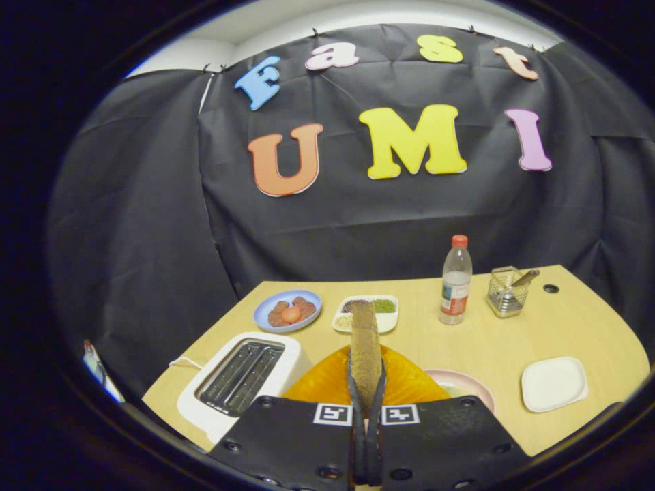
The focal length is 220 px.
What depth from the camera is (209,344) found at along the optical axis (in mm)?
462

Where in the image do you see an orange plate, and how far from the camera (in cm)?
(409, 385), 8.0 cm

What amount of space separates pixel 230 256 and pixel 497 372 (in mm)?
1041

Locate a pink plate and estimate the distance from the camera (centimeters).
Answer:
(471, 385), 22.1 centimeters

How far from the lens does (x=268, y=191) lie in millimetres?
843

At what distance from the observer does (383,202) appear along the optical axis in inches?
29.74

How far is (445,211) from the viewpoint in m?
0.69

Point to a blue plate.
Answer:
[287, 310]

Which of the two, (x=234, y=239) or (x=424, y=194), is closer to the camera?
(x=424, y=194)

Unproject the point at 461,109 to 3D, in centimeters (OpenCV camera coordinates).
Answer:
(45.2, -59.7, 54.3)

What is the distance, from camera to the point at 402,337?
42.6 centimetres

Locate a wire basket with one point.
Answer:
(507, 292)

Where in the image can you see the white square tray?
(554, 383)

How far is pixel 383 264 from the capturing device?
0.81m

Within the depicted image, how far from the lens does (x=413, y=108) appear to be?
1.983ft

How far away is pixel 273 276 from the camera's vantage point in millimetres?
941

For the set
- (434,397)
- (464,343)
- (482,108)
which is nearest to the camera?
(434,397)

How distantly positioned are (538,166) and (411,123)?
54.4cm

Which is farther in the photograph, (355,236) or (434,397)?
(355,236)

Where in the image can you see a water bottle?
[456,281]

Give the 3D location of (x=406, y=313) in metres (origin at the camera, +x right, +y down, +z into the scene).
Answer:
(0.195, 0.200, 0.510)

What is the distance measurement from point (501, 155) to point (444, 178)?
10.40 inches

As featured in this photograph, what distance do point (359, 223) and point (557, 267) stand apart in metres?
0.81
